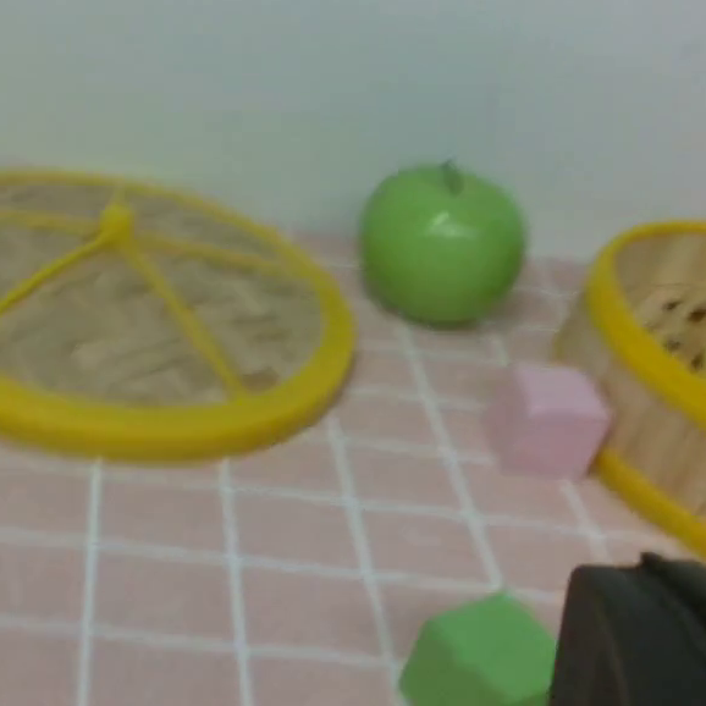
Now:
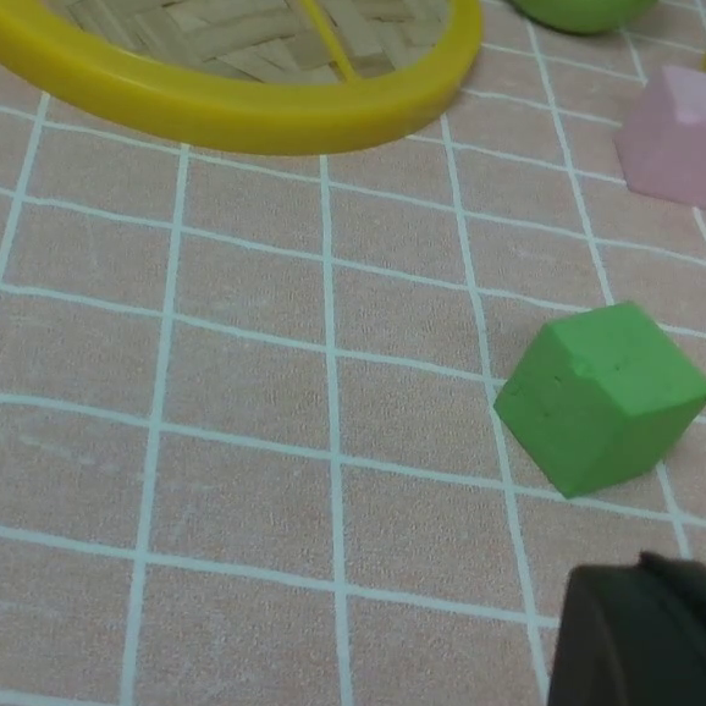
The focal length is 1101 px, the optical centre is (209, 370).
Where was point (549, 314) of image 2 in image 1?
[439, 597]
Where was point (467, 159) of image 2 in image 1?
[353, 452]
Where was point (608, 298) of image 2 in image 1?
[495, 573]
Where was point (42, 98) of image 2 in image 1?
out of view
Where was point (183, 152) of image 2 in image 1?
[96, 469]
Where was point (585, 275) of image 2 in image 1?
[471, 552]
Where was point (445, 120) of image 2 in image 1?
[330, 416]
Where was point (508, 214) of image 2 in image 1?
[395, 501]
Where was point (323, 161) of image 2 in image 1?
[224, 465]
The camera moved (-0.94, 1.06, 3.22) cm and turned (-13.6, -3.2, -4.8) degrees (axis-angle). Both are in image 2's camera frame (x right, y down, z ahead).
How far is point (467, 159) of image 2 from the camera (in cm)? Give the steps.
Match in image 1: (353, 452)
Lens distortion: small
Without the rotation = (353, 452) rotated by (13.6, 3.2, 4.8) degrees = (422, 203)
Parallax in x = 422 - 467 = -45 px
Pixels from centre = 422 - 209 = 213 px
Depth = (focal length * move right - pixels from centre * move ahead) / parallax = (1101 * (-0.94) - 213 * 3.22) / (-45) = (-1034.94 - 685.86) / (-45) = -1720.8 / (-45) = 38.2 cm
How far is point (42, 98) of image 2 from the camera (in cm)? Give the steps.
Match in image 1: out of view, so can't triangulate
Depth by eye: about 34.2 cm
